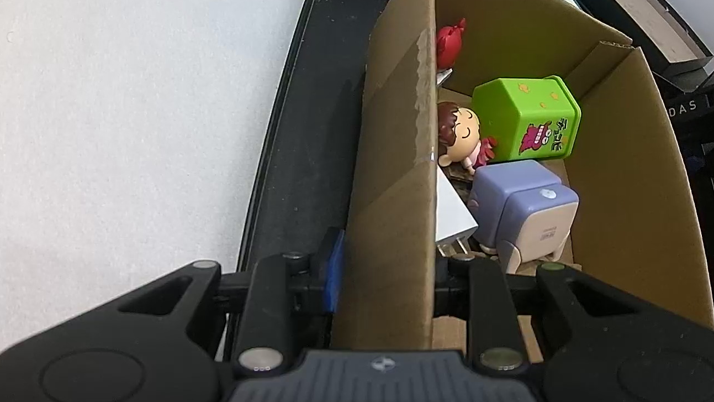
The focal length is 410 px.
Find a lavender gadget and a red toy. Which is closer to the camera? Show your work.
Lavender gadget: pixel (523, 203), depth ≈ 18.9 cm
Red toy: pixel (449, 40), depth ≈ 21.7 cm
Depths: 18.9 < 21.7
Closer to the camera: lavender gadget
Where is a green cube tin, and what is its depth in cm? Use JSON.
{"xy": [526, 117], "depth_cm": 21.6}
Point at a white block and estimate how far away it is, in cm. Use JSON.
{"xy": [451, 214], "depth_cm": 19.5}
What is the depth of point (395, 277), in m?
0.11
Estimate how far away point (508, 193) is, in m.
0.20
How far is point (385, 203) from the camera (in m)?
0.14
